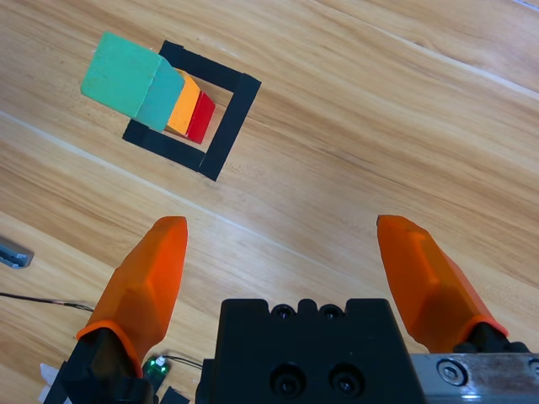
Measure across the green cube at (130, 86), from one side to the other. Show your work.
Actual size ≈ 4.0 cm
Edges: (119, 111), (149, 50)
Size in the image = √((149 - 119)² + (111 - 50)²) = 68 px
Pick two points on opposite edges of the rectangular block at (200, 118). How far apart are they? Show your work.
Actual size ≈ 4.0 cm
Edges: (193, 141), (208, 97)
Size in the image = √((208 - 193)² + (141 - 97)²) = 46 px
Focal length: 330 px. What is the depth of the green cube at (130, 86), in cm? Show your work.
Distance from the camera = focal length · actual size / size in the image = 330 · 4.0 / 68 = 19.4 cm
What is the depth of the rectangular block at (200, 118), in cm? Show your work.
Distance from the camera = focal length · actual size / size in the image = 330 · 4.0 / 46 = 28.7 cm
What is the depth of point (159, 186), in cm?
31.7
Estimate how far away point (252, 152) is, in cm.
31.0
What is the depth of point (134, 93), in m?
0.193
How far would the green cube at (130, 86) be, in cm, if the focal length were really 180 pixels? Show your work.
Distance from the camera = focal length · actual size / size in the image = 180 · 4.0 / 68 = 10.6 cm
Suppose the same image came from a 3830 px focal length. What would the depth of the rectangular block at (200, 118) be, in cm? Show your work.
Distance from the camera = focal length · actual size / size in the image = 3830 · 4.0 / 46 = 333.0 cm
